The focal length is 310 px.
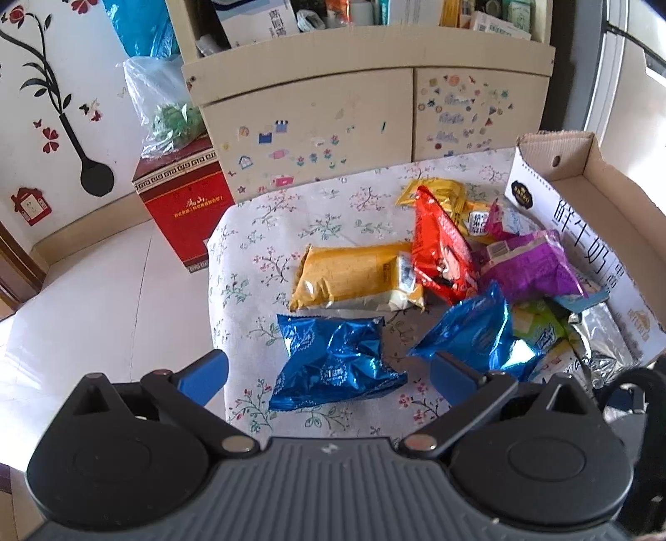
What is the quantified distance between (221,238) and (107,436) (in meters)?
0.359

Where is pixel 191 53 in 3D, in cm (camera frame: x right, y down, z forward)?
(-15.6, -25.6, 25.6)

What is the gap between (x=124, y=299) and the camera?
0.711 m

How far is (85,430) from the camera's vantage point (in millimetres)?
50

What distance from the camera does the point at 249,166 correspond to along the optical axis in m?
0.381

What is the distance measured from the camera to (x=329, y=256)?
0.876ft

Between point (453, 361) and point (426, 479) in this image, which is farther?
point (453, 361)

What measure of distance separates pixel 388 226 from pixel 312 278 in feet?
0.431

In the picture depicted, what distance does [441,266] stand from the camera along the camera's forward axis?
213 millimetres

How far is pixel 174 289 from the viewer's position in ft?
2.312

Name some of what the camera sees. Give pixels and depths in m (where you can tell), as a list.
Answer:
- flowered worktop (333, 204): 0.385 m
- red packet (441, 258): 0.216 m
- cardboard box (604, 200)
- yellow packet (354, 279): 0.252 m
- blue packet (333, 366): 0.201 m
- purple packet (529, 271): 0.217 m

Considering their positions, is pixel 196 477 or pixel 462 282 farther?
pixel 462 282

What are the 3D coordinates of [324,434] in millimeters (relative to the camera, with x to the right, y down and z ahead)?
(-4, 117, 213)

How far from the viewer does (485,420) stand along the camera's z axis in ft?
0.227

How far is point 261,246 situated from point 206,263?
1.403 ft

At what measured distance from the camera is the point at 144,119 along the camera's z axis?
19.12 inches

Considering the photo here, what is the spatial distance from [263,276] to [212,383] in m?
0.210

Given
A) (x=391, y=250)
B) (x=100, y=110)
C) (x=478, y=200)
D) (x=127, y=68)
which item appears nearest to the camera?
(x=391, y=250)
